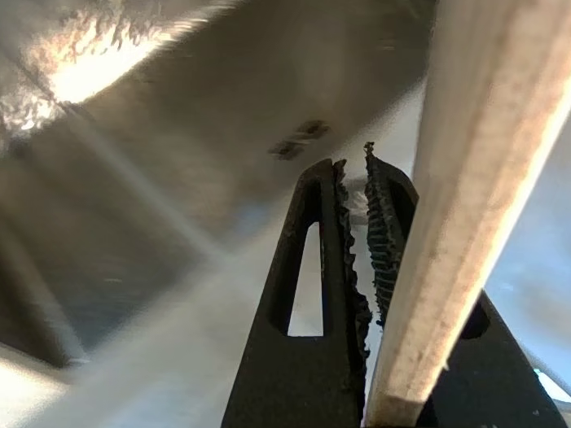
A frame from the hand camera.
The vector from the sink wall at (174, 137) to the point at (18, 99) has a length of 13 centimeters.
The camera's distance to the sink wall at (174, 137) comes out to 46 centimeters.
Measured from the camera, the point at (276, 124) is 46 centimeters away.
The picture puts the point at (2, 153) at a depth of 45 centimeters.
